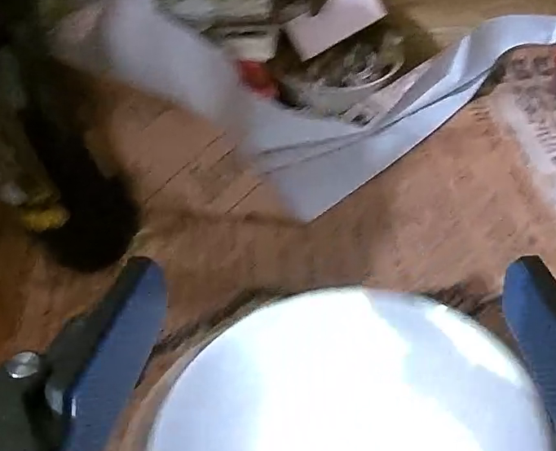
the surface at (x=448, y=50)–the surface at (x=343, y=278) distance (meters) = 0.220
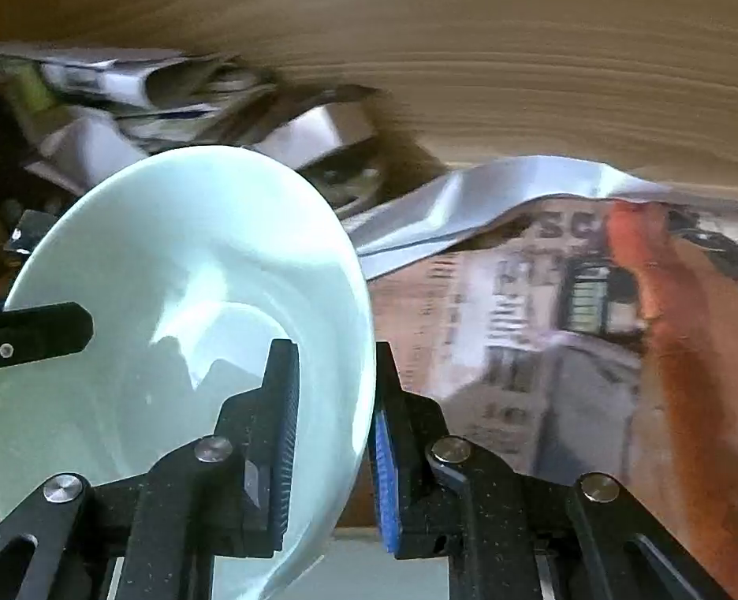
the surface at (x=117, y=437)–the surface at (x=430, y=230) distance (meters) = 0.260
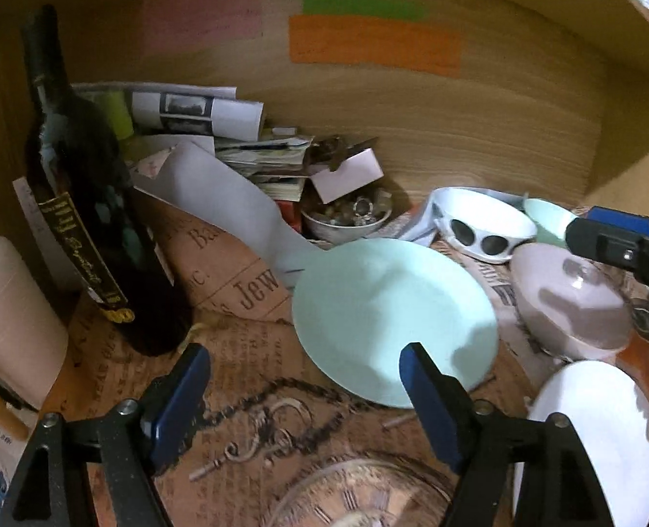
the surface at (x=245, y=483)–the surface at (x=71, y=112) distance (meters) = 0.257
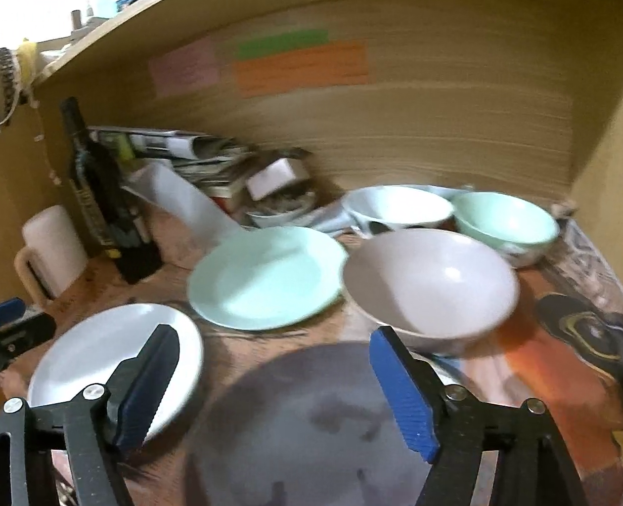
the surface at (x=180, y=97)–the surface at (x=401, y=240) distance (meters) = 0.443
